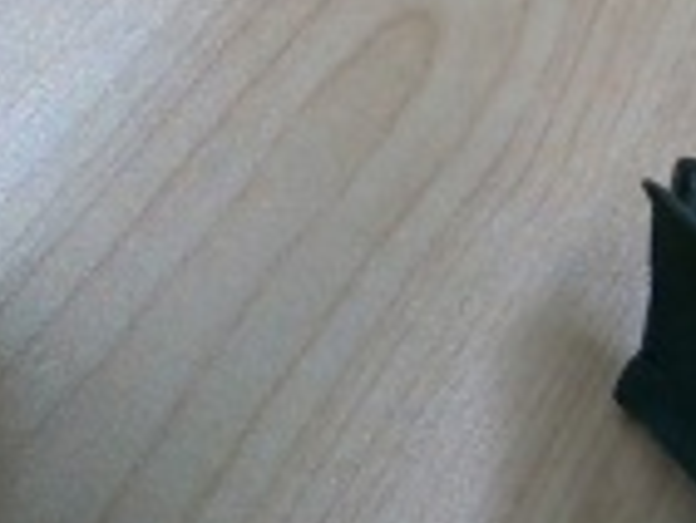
i need the depth for the point at (x=46, y=505)
No need to be exact. Say it as you would aloud.
ten centimetres
Could you work out the distance between the point at (x=407, y=505) and the point at (x=150, y=337)? No need to be exact. Say it as you would aloud.
three centimetres
Can you see whether the point at (x=683, y=2) or the point at (x=466, y=328) is farther from the camera?
the point at (x=683, y=2)
Tell me the distance from the viewpoint to the point at (x=387, y=273). No need to be exact. Say it as you would aloud.
eleven centimetres
From this vantage point, how far off is the point at (x=199, y=303)? No need to be exact. Say it as you would aloud.
eleven centimetres
depth of the point at (x=407, y=505)
No need to be exact. Say it as you would aloud.
ten centimetres
How far is the point at (x=150, y=337) from me, looking through this camera? No need to be exact. Say it as you would aloud.
ten centimetres
